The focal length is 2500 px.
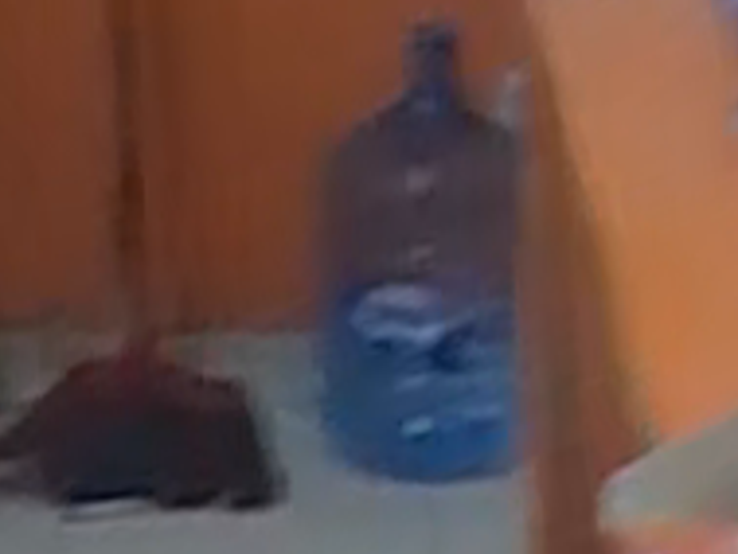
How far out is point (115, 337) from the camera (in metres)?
2.60

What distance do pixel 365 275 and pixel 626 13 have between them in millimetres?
1362

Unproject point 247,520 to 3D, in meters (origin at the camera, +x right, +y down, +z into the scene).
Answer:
(-0.110, 0.222, 2.286)

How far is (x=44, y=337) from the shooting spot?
2.58 metres

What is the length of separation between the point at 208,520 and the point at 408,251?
1.033ft

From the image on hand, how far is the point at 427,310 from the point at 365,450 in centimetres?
14.4

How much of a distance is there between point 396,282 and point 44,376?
51.5cm

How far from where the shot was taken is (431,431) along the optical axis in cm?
229.8

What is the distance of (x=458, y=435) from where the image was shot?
2.29m

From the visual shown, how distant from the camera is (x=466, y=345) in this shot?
2.29 metres

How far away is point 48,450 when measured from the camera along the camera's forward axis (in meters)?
2.39

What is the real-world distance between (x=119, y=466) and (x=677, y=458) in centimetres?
187.7

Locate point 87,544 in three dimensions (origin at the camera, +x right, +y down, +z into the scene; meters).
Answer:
(-0.249, 0.237, 2.232)

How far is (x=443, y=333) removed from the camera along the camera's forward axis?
7.480 ft

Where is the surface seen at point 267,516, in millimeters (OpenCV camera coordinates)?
(-93, 221, 2308)

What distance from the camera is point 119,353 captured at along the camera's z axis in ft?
8.45

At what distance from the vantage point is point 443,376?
7.503 ft
